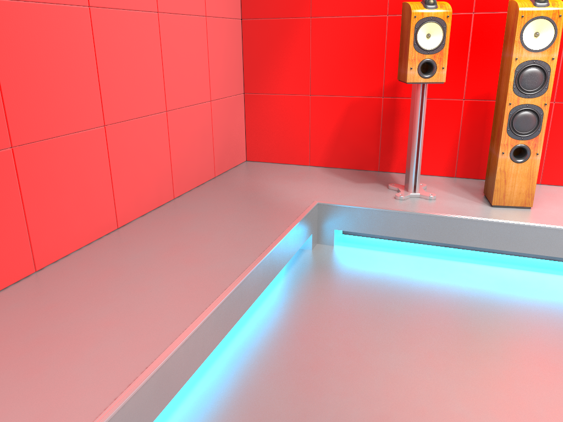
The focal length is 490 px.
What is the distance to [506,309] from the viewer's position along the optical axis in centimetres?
211

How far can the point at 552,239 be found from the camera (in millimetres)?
2351

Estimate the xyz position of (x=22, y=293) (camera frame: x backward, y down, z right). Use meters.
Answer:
(-1.77, 0.30, -0.94)

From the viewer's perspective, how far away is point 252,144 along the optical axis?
11.9ft

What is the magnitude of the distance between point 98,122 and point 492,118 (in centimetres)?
228

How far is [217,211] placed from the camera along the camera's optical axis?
2607mm

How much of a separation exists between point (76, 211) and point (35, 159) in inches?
12.4

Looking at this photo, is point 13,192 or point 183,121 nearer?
point 13,192

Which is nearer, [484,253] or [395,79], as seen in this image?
[484,253]

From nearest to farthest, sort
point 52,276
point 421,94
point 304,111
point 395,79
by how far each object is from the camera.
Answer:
point 52,276, point 421,94, point 395,79, point 304,111

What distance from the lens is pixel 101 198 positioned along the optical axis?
224 cm

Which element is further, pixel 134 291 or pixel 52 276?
pixel 52 276

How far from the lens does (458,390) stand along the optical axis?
163 centimetres

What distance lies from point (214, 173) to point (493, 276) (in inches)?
70.9

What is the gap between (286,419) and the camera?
1.51m

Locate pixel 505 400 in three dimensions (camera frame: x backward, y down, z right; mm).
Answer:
(-1578, 613, 725)

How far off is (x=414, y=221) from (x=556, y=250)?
0.68 metres

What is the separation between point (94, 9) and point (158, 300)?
128cm

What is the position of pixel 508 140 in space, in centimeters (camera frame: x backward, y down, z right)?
(-249, -36, 116)

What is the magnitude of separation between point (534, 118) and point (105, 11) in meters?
2.09

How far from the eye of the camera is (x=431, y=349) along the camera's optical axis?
184 cm

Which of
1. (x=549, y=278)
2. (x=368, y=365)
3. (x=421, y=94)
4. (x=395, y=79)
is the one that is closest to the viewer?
(x=368, y=365)

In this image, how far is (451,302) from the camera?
2.17 meters
